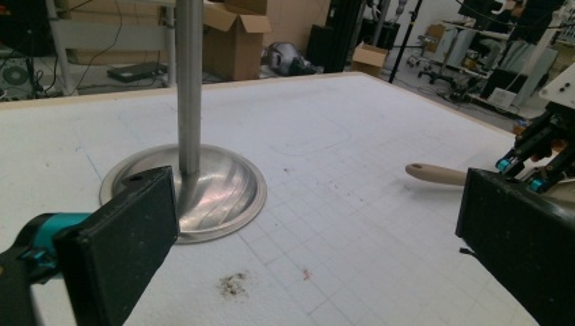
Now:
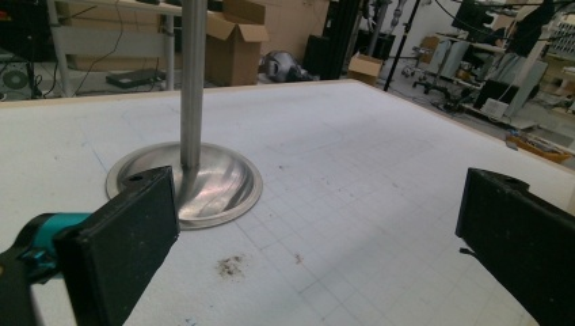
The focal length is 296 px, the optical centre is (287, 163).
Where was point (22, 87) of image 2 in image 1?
[22, 83]
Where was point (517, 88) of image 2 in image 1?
[526, 77]
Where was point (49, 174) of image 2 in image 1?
[39, 183]
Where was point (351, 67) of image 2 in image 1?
[356, 57]
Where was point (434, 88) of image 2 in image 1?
[440, 78]
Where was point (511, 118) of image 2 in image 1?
[519, 108]
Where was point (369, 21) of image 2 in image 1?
[373, 9]
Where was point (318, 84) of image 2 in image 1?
[322, 78]
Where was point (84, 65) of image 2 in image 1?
[85, 59]
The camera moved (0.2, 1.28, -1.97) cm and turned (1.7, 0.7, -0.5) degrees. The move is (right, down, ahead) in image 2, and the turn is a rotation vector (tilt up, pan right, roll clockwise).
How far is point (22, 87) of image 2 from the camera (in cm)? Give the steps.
Match in image 1: (22, 83)
Lens distortion: small
With the camera's turn undone = (22, 83) rotated by (-1.7, -0.7, 0.5) degrees = (18, 89)
Shift in x = 18 - 22 = -4 px, too small to triangulate
Estimated depth: about 129.6 cm
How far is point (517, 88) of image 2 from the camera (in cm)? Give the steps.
Match in image 1: (526, 77)
Lens distortion: small
With the camera's turn undone = (526, 77) rotated by (-1.7, -0.7, 0.5) degrees = (519, 89)
Shift in x = 519 - 517 = 2 px, too small to triangulate
Estimated depth: about 303.1 cm
